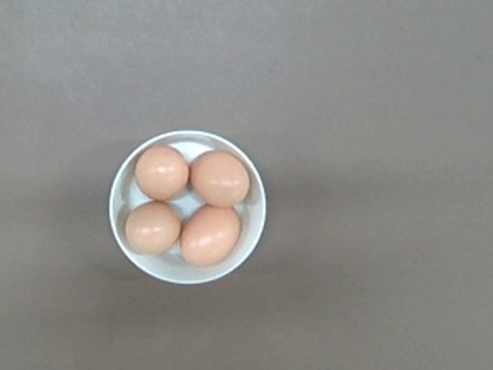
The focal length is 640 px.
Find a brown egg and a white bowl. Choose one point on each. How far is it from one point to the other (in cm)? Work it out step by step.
Brown egg: pixel (211, 231), depth ≈ 49.1 cm
White bowl: pixel (166, 267), depth ≈ 50.3 cm
Difference across the image ≈ 4.5 cm
Depth difference = 50.3 - 49.1 = 1.2 cm
Total distance = √(difference across the image² + depth difference²) = √(4.5² + 1.2²) = 4.7 cm
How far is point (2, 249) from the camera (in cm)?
54.4
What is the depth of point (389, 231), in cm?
53.8
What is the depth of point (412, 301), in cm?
54.5
